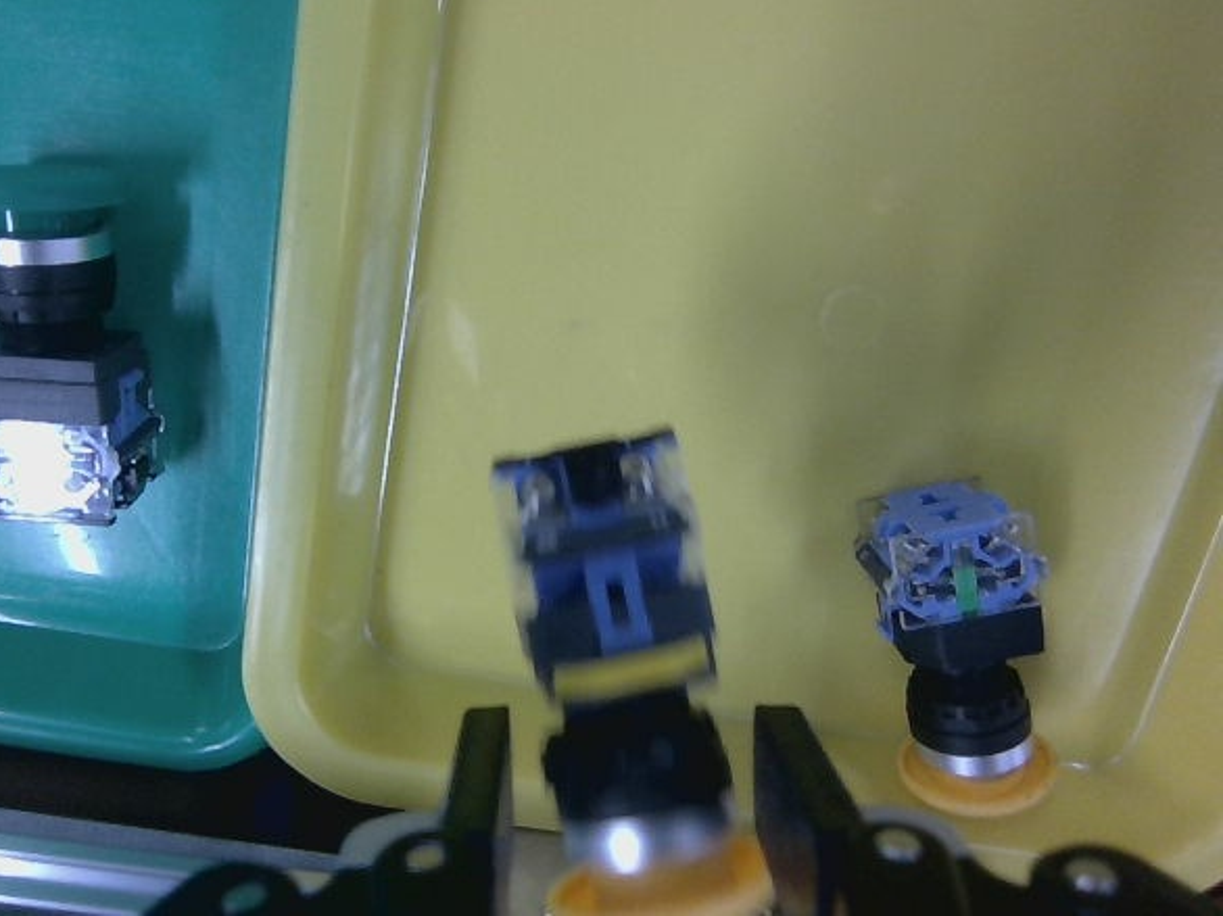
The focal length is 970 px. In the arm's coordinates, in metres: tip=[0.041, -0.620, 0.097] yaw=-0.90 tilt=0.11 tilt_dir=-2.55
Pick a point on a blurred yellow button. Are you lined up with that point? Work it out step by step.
Blurred yellow button: pixel (606, 593)
Going straight down, the gripper lands at: (630, 764)
Error right in the image ≈ -0.003 m
Error up in the image ≈ 0.028 m
Image right, in the arm's axes = (cos(yaw), sin(yaw)) = (cos(-0.90), sin(-0.90)) = (0.622, -0.783)
Image up, in the arm's axes = (-sin(yaw), cos(yaw)) = (0.783, 0.622)
Move = error right · image right + error up · image up = -0.003 · (0.622, -0.783) + 0.028 · (0.783, 0.622) = (0.020, 0.020) m
Goal = tip + move = (0.041, -0.620) + (0.020, 0.020) = (0.061, -0.600) m
Length of the move = √(0.020² + 0.020²) = 0.028 m
Lined up (within 0.02 m)? 0.028 ≥ 0.02, so no
